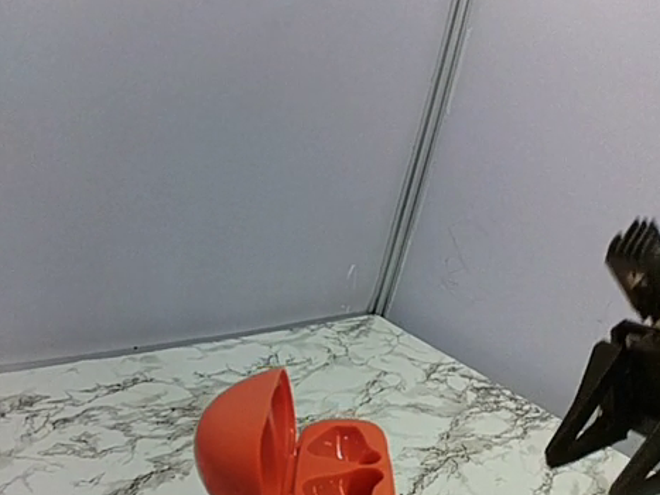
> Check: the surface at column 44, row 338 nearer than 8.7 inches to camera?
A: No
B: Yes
A
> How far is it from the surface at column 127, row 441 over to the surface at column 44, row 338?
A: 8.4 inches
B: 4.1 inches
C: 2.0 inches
A
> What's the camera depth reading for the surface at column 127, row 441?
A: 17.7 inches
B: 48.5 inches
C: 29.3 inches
A
